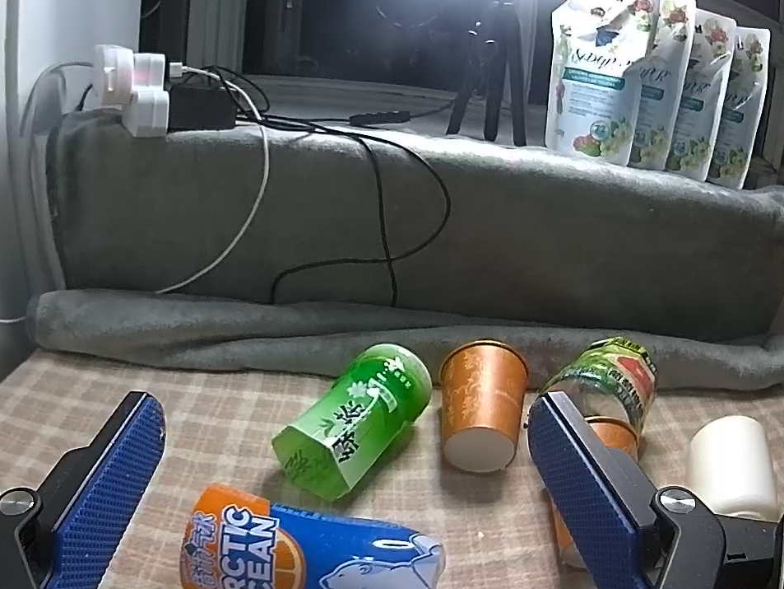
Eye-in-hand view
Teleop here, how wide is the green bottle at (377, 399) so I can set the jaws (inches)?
Around 2.1in across.
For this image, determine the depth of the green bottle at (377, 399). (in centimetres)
Around 32.9cm.
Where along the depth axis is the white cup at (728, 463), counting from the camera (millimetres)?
250mm from the camera.
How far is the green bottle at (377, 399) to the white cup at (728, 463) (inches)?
Around 10.0in, point to point.
